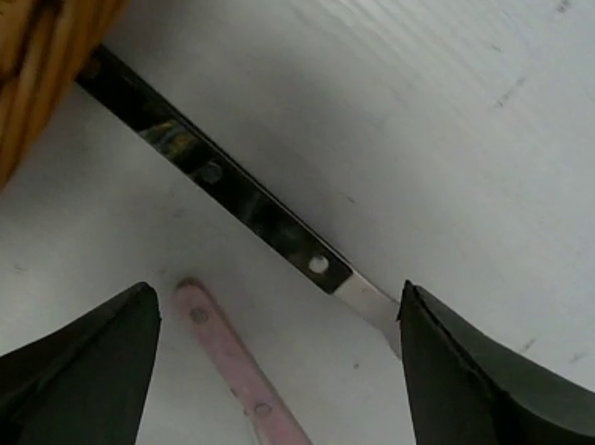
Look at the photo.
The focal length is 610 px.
Operator: In terms of distance to the camera, which is greater: the dark-handled knife at (219, 179) or the pink-handled fork at (275, 421)?
Robot: the pink-handled fork
Operator: From where this photo was taken, how far away is the spot at pixel (464, 382)?
Robot: 8.9 cm
Operator: Work out how far the spot at pixel (555, 256) is from the camera's viewpoint.
Robot: 22.2 cm
Operator: When you look at this photo, can you tell me which of the two, the spot at pixel (292, 302) or the spot at pixel (63, 398), is positioned farther away from the camera that took it?
Robot: the spot at pixel (292, 302)
Operator: Is the spot at pixel (552, 97) less than 30 cm out from the lens?
Robot: yes
Operator: What distance separates the dark-handled knife at (219, 179) from the spot at pixel (63, 398)?
Robot: 10.7 cm
